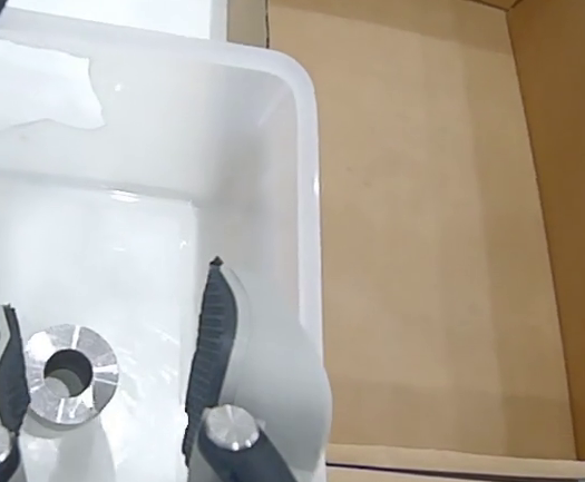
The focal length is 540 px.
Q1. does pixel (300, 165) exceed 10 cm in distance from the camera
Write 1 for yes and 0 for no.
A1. 1

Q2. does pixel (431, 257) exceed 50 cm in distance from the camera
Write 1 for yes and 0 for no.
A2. 0

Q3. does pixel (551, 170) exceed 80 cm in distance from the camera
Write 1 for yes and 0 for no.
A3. 0

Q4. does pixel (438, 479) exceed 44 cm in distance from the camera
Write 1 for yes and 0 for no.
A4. 0

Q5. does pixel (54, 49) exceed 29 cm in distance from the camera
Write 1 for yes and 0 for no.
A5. 0

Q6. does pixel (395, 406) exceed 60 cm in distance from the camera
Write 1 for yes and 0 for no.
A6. 0

